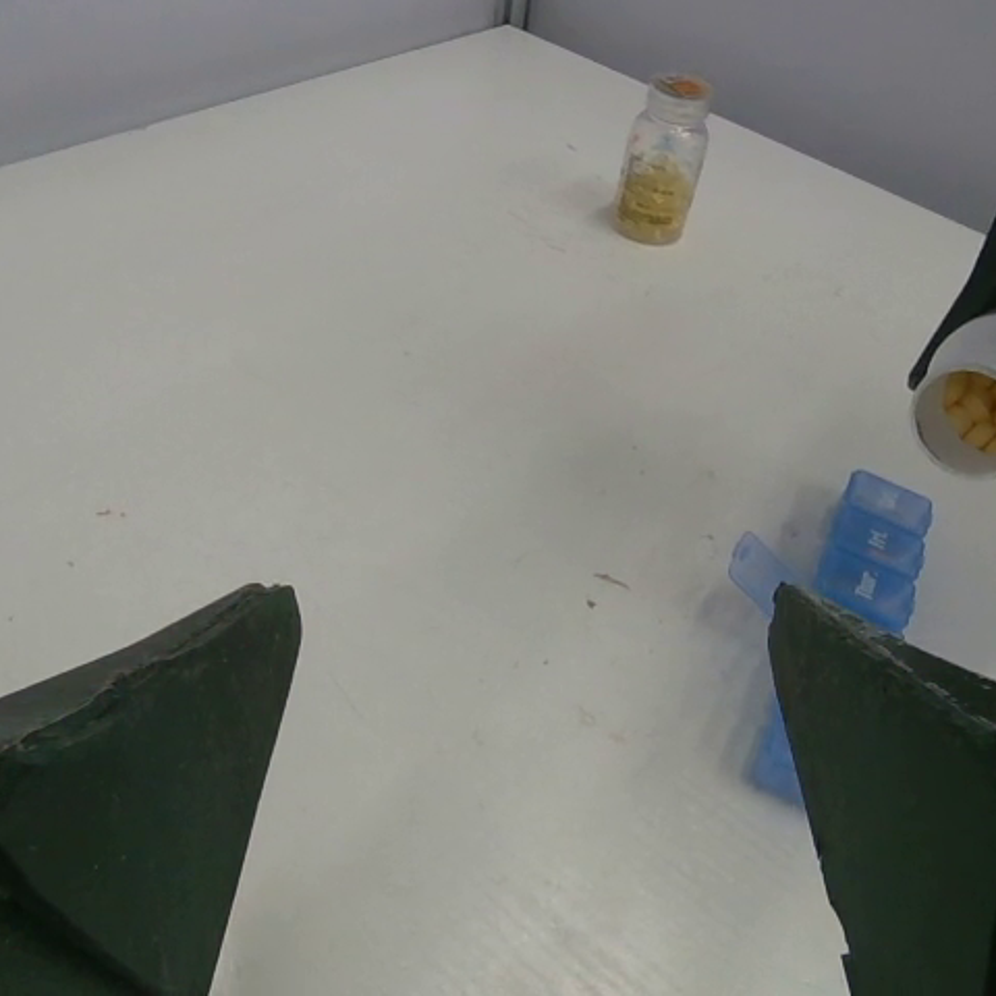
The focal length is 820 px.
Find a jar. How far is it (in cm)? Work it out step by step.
Pixel: (662, 160)
Opposite edges: (625, 149), (699, 168)
Apparent size = √((699 - 625)² + (168 - 149)²) = 76 px
Actual size ≈ 4.9 cm
Distance from the camera = focal length × actual size / apparent size = 820 × 4.9 / 76 = 52.9 cm
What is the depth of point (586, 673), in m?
0.322
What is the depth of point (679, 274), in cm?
52.7
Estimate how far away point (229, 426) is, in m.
0.387
